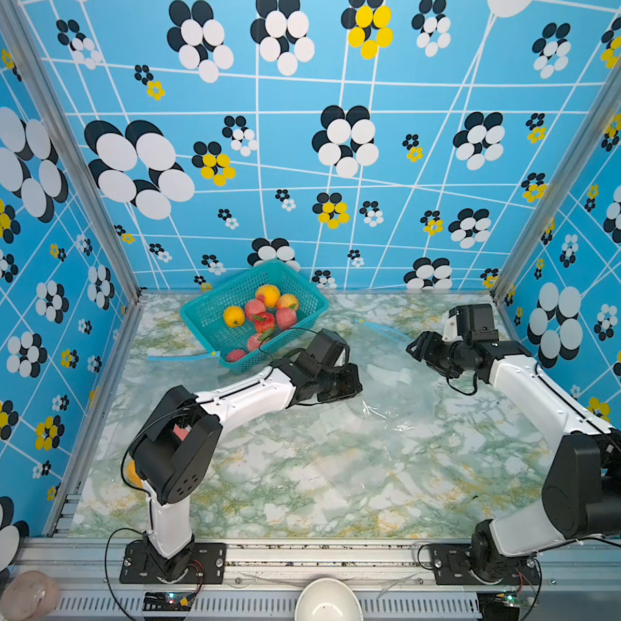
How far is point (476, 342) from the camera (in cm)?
69.2
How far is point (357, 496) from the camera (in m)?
0.837
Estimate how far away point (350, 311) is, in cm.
118.0
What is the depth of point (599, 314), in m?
0.868
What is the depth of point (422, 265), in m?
1.199
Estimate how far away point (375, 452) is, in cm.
89.6
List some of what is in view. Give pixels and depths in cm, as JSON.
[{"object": "yellow round peach", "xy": [234, 315], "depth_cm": 110.2}]
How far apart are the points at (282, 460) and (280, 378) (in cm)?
33.8
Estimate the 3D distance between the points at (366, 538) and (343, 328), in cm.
55.8
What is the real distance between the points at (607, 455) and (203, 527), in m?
0.714
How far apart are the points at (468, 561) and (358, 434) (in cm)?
32.2
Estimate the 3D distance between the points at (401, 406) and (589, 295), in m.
0.515
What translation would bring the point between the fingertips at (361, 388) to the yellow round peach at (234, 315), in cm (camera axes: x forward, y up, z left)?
22.6, 17.3, 32.6
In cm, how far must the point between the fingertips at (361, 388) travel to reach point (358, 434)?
12.7
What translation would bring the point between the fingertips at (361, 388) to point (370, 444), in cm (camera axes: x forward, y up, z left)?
2.9, -13.9, -2.7
